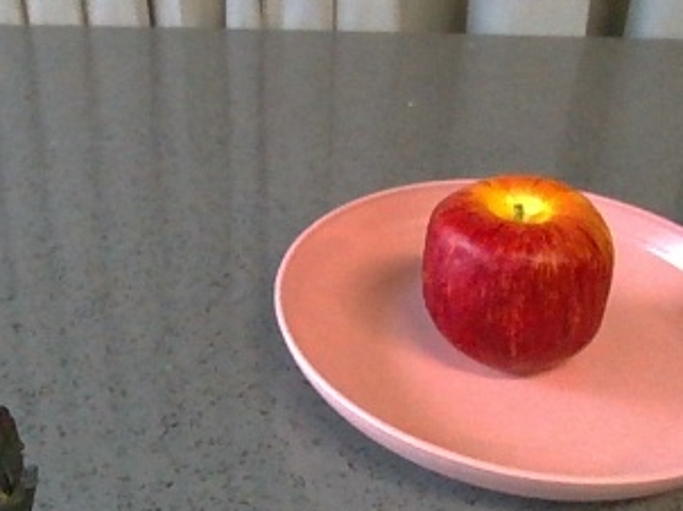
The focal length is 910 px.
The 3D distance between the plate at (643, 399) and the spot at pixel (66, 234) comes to 10.6in.
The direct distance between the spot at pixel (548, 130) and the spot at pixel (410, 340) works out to 10.2in.
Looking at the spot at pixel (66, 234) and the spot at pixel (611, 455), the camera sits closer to the spot at pixel (611, 455).
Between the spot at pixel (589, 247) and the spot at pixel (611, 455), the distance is 2.8in.
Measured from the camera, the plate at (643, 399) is 13.2in away.
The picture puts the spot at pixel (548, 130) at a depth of 22.4in.
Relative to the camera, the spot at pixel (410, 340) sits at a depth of 14.1in.
